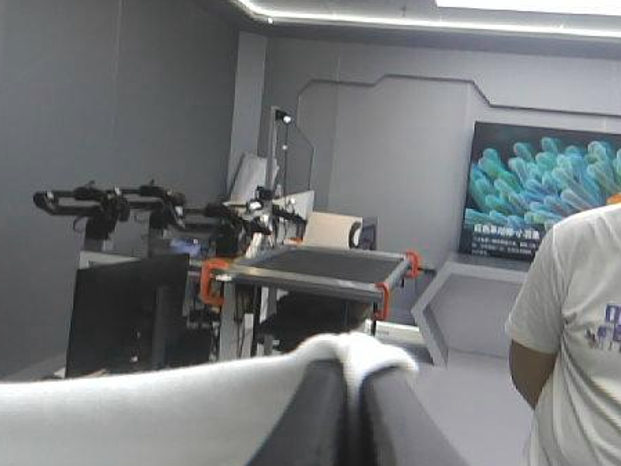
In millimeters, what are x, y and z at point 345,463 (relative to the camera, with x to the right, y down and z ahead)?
(5, 34, 101)

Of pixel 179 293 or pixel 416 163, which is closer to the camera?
pixel 179 293

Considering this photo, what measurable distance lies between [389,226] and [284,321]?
6.721 feet

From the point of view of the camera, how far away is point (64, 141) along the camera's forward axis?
3.499 metres

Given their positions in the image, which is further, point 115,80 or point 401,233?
point 401,233

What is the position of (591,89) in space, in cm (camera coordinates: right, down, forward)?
(182.7, -93.7, 439.4)

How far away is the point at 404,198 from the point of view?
193.10 inches

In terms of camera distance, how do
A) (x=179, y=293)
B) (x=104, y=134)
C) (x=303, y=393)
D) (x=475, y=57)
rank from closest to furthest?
(x=303, y=393)
(x=179, y=293)
(x=104, y=134)
(x=475, y=57)

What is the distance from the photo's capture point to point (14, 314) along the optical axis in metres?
3.388

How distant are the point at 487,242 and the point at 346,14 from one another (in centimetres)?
186.9

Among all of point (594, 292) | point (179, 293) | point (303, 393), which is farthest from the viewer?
point (179, 293)

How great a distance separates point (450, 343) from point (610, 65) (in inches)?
84.59

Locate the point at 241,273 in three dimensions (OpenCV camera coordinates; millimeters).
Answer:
(-276, 161, 2747)

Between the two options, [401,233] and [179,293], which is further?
[401,233]

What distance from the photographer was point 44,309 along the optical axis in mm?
3575

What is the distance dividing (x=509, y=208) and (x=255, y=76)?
2150 millimetres

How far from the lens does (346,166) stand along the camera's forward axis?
5.097 meters

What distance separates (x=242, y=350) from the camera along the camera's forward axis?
2999 millimetres

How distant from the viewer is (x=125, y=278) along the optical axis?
2.351m

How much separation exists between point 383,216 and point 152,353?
2.777 metres

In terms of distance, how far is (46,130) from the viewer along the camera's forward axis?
3.367 m

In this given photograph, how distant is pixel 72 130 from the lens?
139.35 inches

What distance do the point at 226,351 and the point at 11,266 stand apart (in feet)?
3.851
